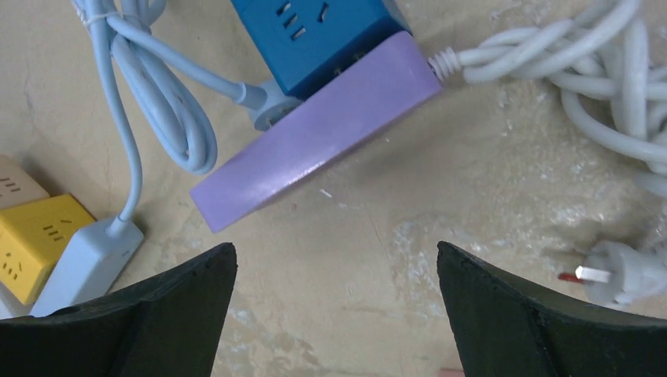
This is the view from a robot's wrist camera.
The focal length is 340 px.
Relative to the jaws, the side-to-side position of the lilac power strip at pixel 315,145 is 1.0 centimetres left.
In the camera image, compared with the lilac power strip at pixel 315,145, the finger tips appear lower.
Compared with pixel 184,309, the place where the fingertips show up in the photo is higher.
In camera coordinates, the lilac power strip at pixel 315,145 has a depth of 17.1 centimetres.
